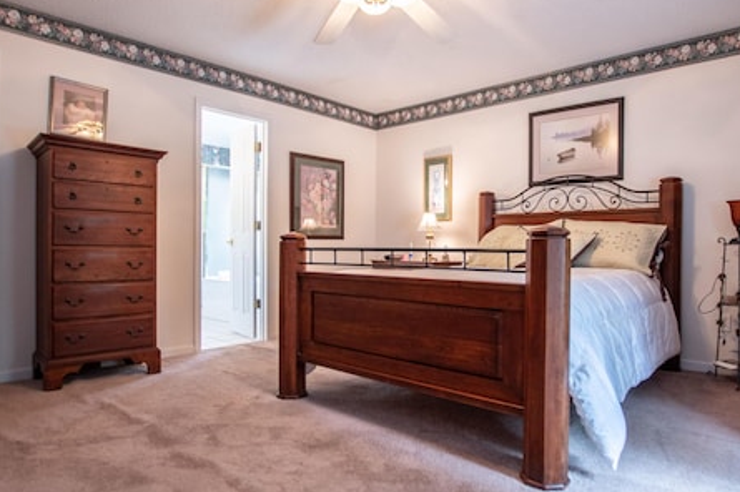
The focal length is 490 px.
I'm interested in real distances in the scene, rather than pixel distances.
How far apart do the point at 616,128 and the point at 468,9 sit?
63.2 inches

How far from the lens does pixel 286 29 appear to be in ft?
11.5

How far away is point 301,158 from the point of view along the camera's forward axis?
4.90m

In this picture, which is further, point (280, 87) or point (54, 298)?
point (280, 87)

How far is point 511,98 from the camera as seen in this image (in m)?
4.44

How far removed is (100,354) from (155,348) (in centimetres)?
33

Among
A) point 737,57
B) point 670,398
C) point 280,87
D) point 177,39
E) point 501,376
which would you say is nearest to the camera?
point 501,376

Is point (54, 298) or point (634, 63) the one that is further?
point (634, 63)

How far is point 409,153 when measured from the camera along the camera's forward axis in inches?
209

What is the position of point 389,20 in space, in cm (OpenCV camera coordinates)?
(15, -149, 329)

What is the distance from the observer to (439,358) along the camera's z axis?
6.84ft

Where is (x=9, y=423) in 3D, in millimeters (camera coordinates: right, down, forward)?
(-1720, 855, 2471)

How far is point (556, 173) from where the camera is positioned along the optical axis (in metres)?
4.13

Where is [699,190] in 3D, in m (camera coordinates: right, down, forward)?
(2.38, -0.40, 3.36)

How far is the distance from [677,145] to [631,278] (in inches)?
54.8

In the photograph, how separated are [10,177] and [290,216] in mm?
2121

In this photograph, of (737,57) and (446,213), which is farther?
(446,213)

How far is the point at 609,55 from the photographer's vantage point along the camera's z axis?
3740 mm

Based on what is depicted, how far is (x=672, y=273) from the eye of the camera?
3366 millimetres

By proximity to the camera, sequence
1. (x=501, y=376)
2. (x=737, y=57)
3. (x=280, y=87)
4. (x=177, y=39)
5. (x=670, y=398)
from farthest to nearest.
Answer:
(x=280, y=87) → (x=177, y=39) → (x=737, y=57) → (x=670, y=398) → (x=501, y=376)

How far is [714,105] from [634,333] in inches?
78.9

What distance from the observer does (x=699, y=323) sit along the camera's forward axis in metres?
3.33

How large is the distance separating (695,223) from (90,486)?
385 cm
